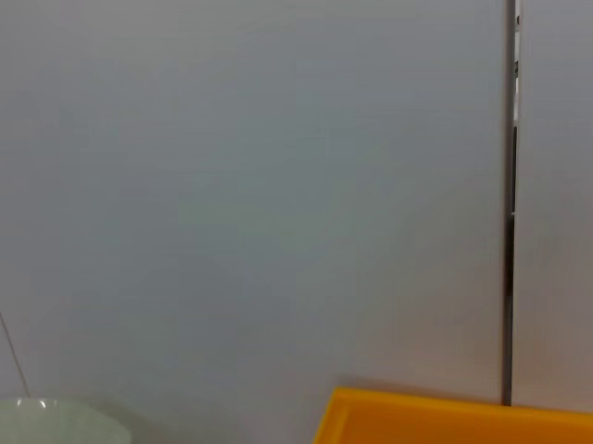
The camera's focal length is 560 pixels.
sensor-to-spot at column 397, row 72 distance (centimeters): 28
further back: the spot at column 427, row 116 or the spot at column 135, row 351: spot at column 135, row 351
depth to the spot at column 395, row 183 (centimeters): 30
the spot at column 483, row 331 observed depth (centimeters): 31
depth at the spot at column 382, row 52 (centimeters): 28
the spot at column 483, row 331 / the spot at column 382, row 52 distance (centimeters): 16
